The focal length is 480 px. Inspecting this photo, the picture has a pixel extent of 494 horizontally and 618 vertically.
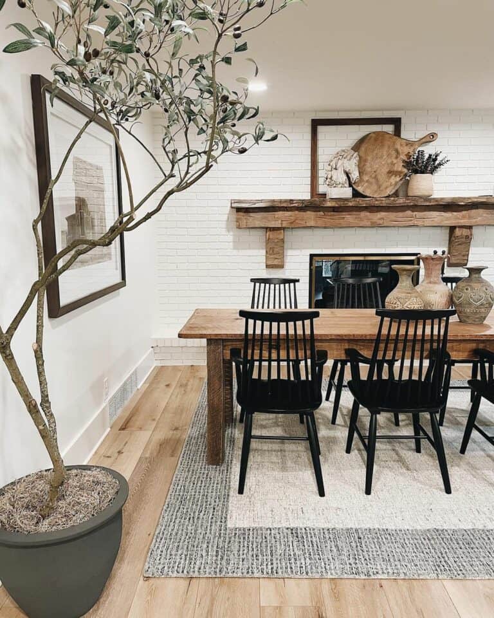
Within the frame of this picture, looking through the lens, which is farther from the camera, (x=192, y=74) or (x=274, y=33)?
(x=192, y=74)

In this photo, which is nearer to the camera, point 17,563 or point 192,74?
point 17,563

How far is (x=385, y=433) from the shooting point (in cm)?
309

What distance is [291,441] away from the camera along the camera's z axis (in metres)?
3.00

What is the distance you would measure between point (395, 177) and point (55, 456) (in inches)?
149

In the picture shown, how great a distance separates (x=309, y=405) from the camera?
2.35m

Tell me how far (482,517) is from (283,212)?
302 centimetres

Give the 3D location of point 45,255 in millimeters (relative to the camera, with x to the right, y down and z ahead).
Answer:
(-936, -250, 2246)

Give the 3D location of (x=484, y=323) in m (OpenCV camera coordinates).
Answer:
(1.36, 0.08, 2.78)

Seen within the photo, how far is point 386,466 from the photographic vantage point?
2.68 m

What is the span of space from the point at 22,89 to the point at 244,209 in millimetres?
2630

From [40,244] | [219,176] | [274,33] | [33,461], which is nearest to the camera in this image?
[40,244]

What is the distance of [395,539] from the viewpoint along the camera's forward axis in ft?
6.78

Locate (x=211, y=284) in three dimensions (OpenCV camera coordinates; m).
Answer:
(-0.36, -0.25, 4.82)

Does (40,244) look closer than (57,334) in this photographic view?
Yes

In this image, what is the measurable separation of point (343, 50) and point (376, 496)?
2521 millimetres

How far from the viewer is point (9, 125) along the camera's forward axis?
6.37 feet

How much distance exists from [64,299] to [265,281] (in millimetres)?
1627

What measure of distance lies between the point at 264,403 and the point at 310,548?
667mm

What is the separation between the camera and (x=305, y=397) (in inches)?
94.6

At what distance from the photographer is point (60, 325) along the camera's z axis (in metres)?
2.45

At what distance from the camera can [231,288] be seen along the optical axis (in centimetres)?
481

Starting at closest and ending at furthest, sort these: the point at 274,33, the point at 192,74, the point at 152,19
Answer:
the point at 152,19 → the point at 274,33 → the point at 192,74
